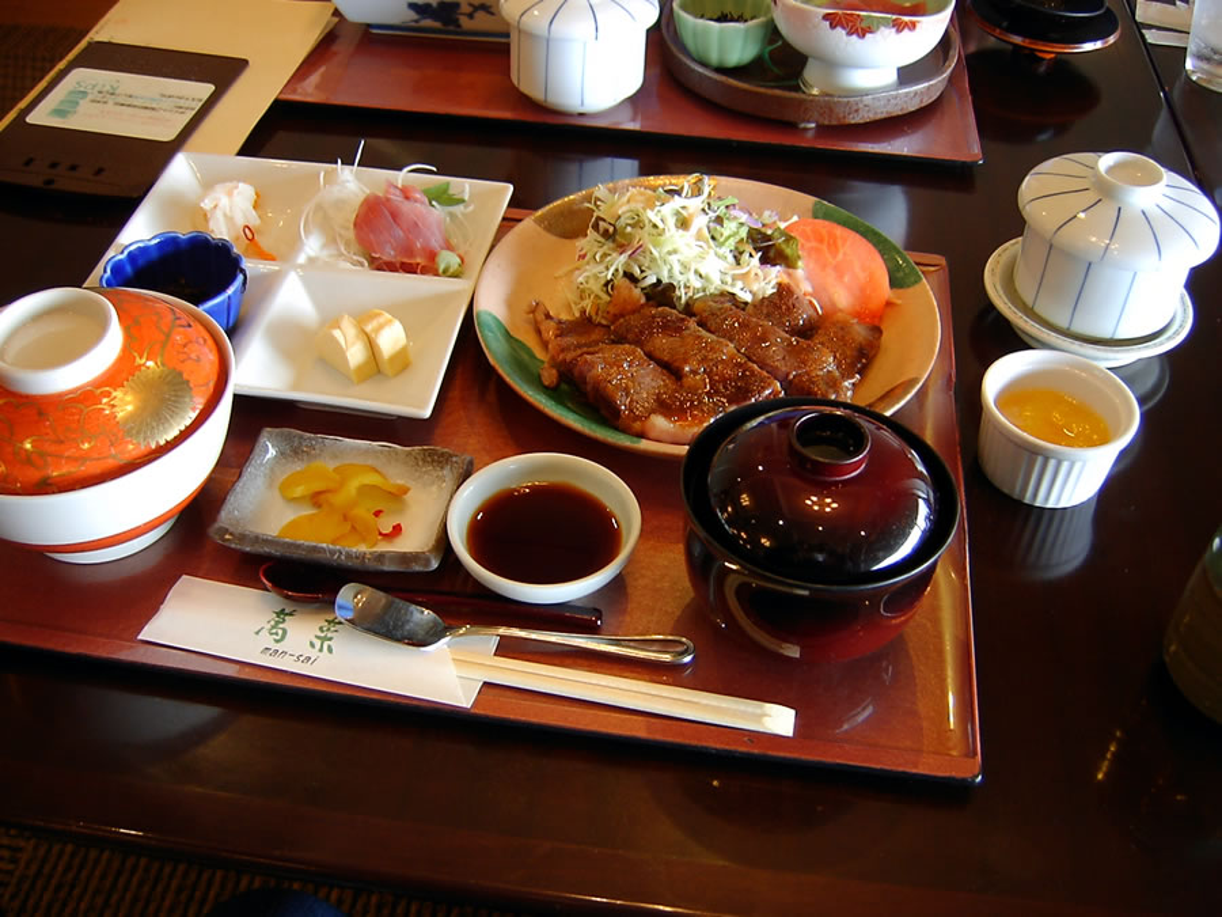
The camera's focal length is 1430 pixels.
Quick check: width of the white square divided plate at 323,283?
Approximately 161 mm.

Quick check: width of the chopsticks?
Approximately 10 mm.

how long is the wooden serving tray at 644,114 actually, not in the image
Approximately 398 mm.

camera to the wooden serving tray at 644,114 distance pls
Approximately 829 mm.

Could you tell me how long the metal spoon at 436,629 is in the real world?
Approximately 135 mm.

